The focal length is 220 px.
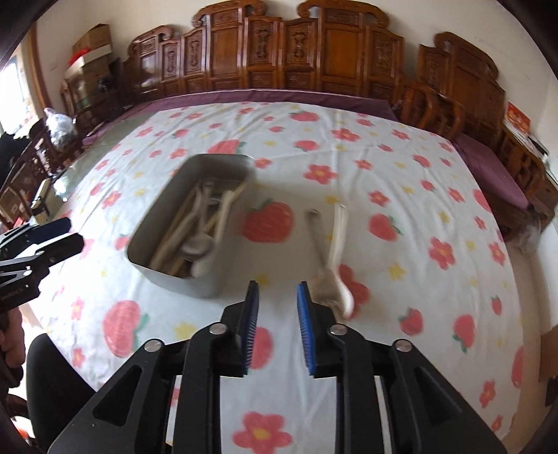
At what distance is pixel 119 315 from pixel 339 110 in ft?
2.340

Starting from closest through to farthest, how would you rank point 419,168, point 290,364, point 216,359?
point 216,359
point 290,364
point 419,168

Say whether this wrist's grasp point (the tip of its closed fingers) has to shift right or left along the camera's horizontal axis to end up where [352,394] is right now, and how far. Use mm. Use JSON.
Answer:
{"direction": "right", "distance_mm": 20}

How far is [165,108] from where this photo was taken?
1008 mm

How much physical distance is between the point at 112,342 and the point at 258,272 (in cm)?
22.4

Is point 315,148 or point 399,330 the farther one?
point 315,148

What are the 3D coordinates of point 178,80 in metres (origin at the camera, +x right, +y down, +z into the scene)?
(-0.706, -1.105, 1.116)

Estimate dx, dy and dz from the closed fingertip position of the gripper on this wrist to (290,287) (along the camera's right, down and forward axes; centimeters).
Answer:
(1.3, 2.3, 11.2)

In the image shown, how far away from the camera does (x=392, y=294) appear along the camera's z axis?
22.8 centimetres

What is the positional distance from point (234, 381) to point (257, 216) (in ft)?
0.709

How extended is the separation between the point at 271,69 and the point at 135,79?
3.926 ft

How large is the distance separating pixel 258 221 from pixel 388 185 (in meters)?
0.238

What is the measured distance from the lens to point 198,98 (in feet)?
3.421

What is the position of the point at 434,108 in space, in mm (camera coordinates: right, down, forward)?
(531, -430, 484)

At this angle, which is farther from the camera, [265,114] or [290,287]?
[265,114]

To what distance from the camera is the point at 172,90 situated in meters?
1.172

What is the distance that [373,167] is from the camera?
0.374 m

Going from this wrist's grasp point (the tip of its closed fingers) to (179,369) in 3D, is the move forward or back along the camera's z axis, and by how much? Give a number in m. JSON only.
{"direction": "back", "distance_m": 0.066}

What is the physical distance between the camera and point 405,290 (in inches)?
9.03

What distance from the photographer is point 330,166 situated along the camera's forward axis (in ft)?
1.232

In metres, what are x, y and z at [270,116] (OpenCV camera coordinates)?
(-0.020, -0.323, 0.521)

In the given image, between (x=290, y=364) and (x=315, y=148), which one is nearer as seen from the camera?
(x=290, y=364)

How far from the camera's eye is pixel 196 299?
0.233 m

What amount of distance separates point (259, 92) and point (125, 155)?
2.827 feet

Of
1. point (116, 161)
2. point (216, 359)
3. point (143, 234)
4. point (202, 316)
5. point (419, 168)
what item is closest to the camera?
point (216, 359)

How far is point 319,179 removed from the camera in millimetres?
352

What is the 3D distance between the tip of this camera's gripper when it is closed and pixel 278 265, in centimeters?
12.9
